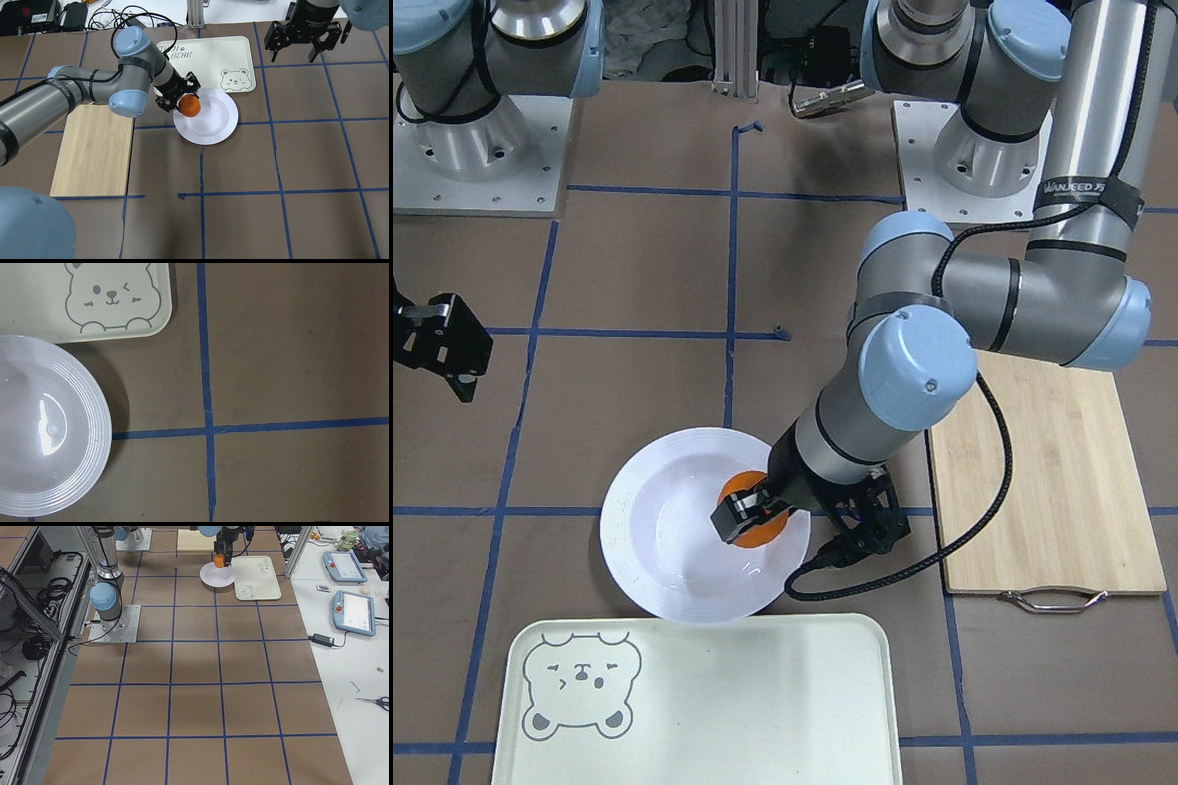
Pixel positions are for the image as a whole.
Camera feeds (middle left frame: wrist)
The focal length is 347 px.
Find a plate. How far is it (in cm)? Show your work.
Position in the image: (36, 450)
Endpoints: (25, 337), (25, 517)
Size in pixels = 517 - 337 = 180 px
Real size: about 22.3 cm
Depth = focal length * real size / size in pixels = 347 * 22.3 / 180 = 43.0 cm
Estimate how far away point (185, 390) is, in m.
0.433
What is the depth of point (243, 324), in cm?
41.6
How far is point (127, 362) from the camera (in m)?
0.429
